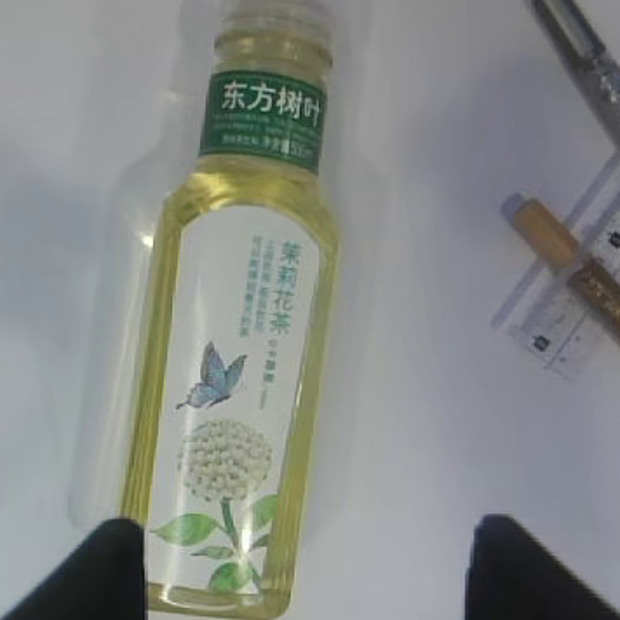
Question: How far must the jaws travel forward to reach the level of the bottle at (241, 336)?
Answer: 14.4cm

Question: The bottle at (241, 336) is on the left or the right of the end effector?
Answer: left

